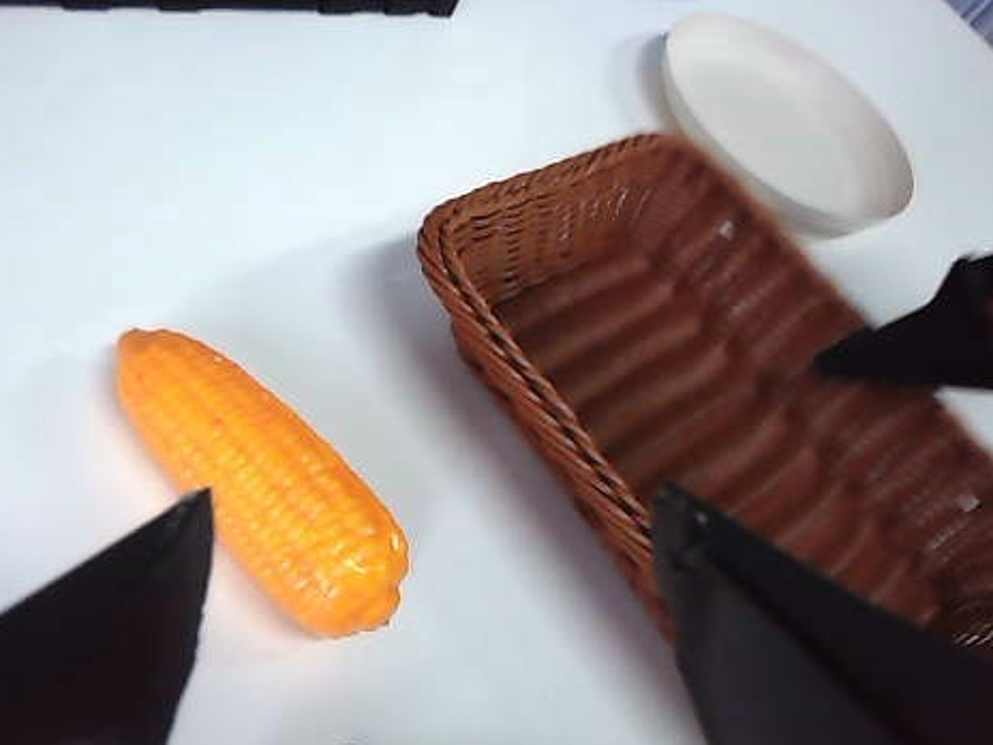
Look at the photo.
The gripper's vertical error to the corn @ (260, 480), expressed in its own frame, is 92 millimeters down.
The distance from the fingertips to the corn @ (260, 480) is 205 millimeters.
